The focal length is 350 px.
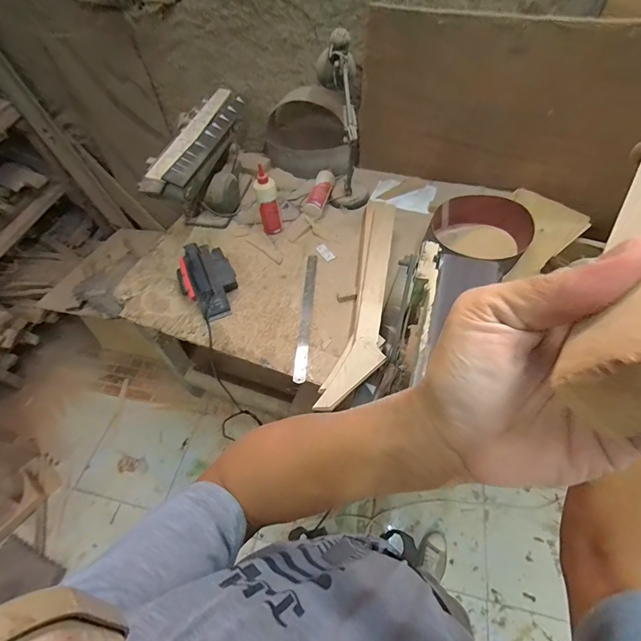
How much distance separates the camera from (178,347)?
1.273 meters

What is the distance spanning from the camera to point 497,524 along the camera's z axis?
4.027 ft

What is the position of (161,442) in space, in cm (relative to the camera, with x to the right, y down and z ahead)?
(-67.5, 52.0, 146.9)

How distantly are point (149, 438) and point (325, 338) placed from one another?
1051 millimetres

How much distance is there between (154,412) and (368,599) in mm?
1492

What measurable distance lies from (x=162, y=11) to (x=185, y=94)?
0.963ft

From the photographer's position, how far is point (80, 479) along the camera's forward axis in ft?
4.490

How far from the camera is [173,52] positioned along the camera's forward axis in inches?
50.49

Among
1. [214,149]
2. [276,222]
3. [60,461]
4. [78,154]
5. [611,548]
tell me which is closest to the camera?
[611,548]

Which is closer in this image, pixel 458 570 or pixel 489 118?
pixel 489 118

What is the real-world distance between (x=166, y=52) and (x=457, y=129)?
3.564ft

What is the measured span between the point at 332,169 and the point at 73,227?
4.742ft

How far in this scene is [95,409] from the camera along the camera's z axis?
1.530 meters

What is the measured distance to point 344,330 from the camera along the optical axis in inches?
35.81

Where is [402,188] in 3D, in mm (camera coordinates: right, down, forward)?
(294, -475, 1243)

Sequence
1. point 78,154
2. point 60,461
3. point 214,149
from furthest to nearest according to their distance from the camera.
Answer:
point 78,154, point 60,461, point 214,149

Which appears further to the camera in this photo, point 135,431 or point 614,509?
point 135,431

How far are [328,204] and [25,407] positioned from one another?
4.978ft

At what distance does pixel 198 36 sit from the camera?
1271 millimetres

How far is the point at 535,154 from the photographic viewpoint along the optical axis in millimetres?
1042

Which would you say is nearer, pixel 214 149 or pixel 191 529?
pixel 191 529

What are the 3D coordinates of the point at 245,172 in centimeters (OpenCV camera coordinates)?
(-28.4, -55.6, 130.2)

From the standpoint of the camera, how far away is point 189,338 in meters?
0.933
